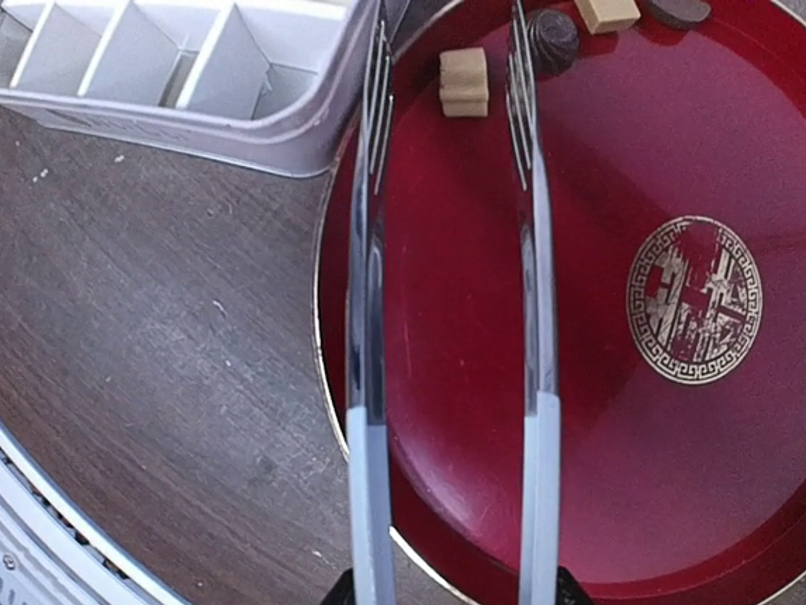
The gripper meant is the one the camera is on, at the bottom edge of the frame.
Getting the fingertips onto the gold emblem at pixel [692, 289] requires moving 9.9 cm to the right, 3.2 cm up and 10.9 cm forward.
The approach depth from the fingertips to the red plate at pixel [720, 463] is about 8.6 cm.
Compared with the jaws, the chocolate at pixel [552, 28] is off to the right.
